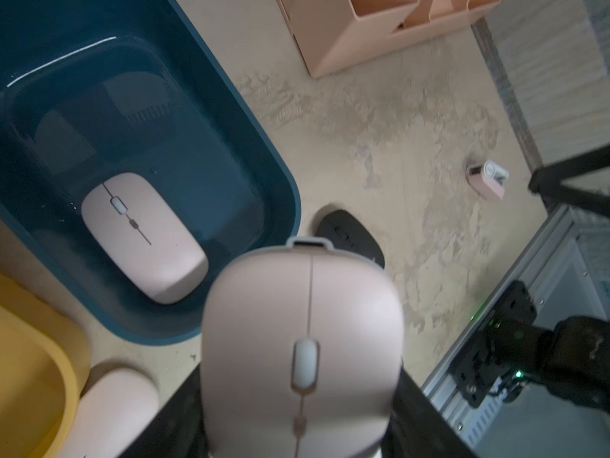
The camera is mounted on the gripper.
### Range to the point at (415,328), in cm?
33.9 centimetres

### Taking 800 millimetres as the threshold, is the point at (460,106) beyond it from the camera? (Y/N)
N

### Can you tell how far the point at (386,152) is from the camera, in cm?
33.1 centimetres

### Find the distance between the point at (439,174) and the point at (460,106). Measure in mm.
117 millimetres

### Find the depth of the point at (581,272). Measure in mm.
502 millimetres

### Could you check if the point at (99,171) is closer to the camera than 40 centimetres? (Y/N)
Y

